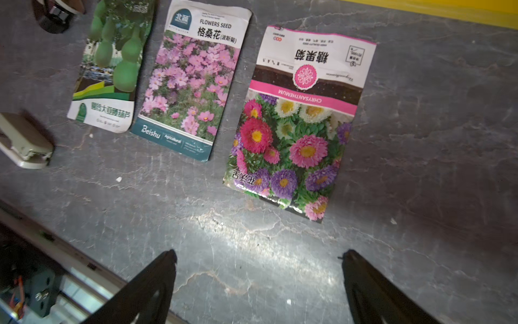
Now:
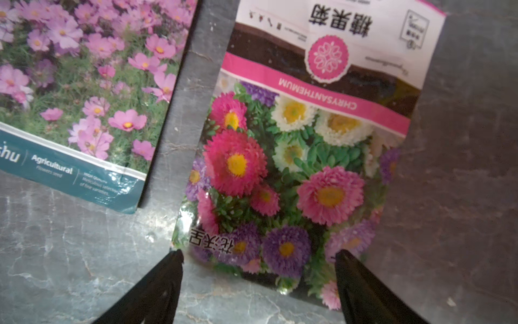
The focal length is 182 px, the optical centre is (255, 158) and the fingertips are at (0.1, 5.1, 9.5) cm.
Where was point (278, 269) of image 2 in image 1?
[279, 194]
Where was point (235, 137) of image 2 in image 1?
[255, 122]
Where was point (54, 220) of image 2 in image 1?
[170, 167]
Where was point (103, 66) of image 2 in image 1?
[196, 92]
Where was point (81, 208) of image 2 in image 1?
[182, 161]
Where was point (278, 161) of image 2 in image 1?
[278, 133]
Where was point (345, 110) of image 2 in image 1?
[315, 103]
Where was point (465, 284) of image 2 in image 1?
[402, 210]
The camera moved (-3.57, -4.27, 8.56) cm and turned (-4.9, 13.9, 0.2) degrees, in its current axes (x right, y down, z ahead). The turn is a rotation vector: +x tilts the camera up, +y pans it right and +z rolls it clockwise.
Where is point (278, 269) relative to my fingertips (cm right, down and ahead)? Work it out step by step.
Same point in image 1: (279, 194)
Lens distortion: small
Without the rotation = (279, 194) rotated by (4.9, -13.9, -0.2) degrees = (235, 178)
Shift in y = 178 - 269 = -91 px
Pixels from centre = 178 - 158 = 20 px
Depth = (focal length * move down - pixels from centre * move ahead) / shift = (182 * (-4.27) - 20 * 8.56) / (-91) = (-777.14 - 171.2) / (-91) = -948.34 / (-91) = 10.4 cm
Right of the camera ~ 1.3 cm
Down from the camera ~ 5.9 cm
Offset = (right, down, depth) - fingertips = (1.3, 5.9, 10.4) - (0.1, 5.1, 9.5) = (1.2, 0.8, 0.9) cm
Between the fingers? maybe
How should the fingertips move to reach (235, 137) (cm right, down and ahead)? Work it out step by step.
Same point in image 1: (255, 122)
Lens distortion: small, but non-square pixels can throw off triangulation
Depth by eye ~ 10.5 cm
Right of the camera = (x - centre x) * depth / focal length = (235 - 255) * 10.5 / 182 = -1.2 cm
Down from the camera = (y - centre y) * depth / focal length = (137 - 158) * 10.5 / 182 = -1.2 cm
Offset = (right, down, depth) - fingertips = (-1.2, -1.2, 10.5) - (0.1, 5.1, 9.5) = (-1.3, -6.3, 1.0) cm
Between the fingers? no
